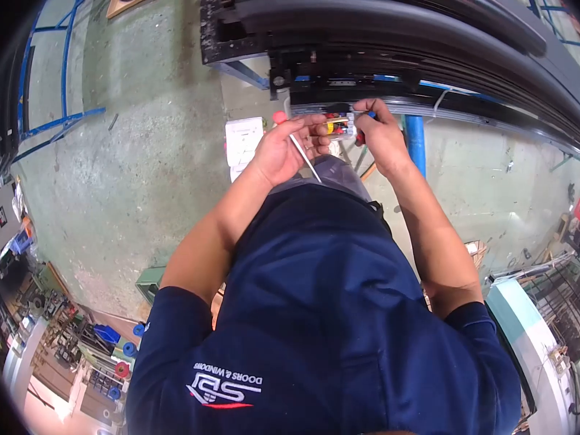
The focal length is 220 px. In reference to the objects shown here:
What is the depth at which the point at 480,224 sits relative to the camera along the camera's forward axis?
1429mm

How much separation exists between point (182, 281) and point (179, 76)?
50.25 inches

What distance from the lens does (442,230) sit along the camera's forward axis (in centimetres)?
28.1

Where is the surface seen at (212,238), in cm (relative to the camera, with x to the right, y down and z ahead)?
(-11.7, 3.1, 32.2)

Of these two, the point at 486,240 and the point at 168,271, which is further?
the point at 486,240

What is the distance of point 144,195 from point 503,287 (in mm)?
3822

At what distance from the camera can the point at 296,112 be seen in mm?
433

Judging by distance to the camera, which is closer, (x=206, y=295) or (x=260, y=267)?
(x=260, y=267)

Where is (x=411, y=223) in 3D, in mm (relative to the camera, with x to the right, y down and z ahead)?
(197, 8, 324)

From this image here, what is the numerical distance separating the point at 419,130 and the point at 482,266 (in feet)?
7.414

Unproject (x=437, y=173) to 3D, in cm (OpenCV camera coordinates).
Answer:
(101.1, -31.1, 127.2)

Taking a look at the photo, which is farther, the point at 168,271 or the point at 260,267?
the point at 168,271

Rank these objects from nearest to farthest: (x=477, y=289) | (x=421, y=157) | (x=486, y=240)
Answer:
1. (x=477, y=289)
2. (x=421, y=157)
3. (x=486, y=240)

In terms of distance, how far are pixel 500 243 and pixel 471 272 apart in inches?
89.22

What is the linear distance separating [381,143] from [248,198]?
0.733 ft

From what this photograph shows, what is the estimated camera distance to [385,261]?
0.257m

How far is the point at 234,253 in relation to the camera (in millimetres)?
348

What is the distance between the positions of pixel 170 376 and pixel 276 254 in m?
0.187

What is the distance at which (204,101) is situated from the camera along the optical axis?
43.05 inches

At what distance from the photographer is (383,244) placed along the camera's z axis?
0.907 ft

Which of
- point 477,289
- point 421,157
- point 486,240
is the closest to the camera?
point 477,289

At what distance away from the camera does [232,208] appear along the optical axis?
342 mm

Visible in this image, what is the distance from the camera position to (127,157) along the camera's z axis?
1239mm
